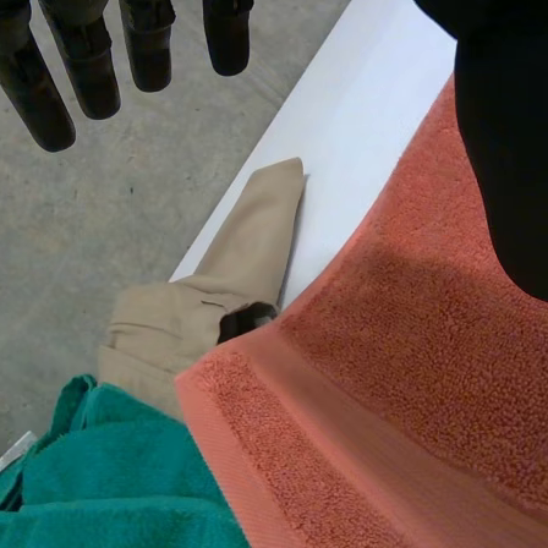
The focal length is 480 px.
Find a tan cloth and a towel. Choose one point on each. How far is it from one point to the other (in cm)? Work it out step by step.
Tan cloth: pixel (166, 324), depth ≈ 33.8 cm
Towel: pixel (118, 477), depth ≈ 25.6 cm
Gap in the image plane ≈ 7.2 cm
Depth gap = 33.8 - 25.6 = 8.2 cm
Straight-line distance = √(gap in the image plane² + depth gap²) = √(7.2² + 8.2²) = 10.9 cm
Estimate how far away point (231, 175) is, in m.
0.627
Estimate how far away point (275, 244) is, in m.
0.354
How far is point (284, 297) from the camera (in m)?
0.336
